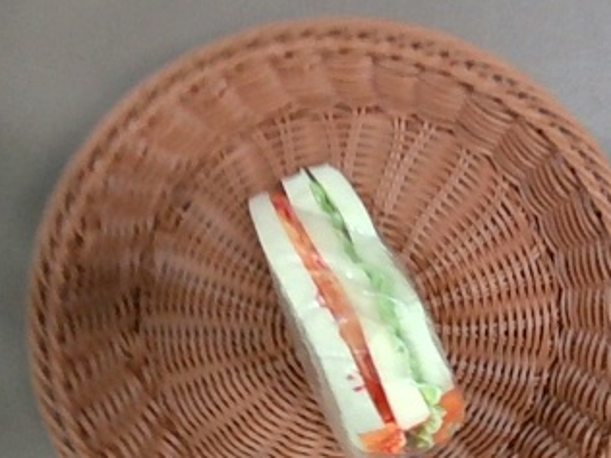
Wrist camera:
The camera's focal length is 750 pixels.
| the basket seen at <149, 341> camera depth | 40.5 cm |
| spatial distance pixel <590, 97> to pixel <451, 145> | 7.6 cm |
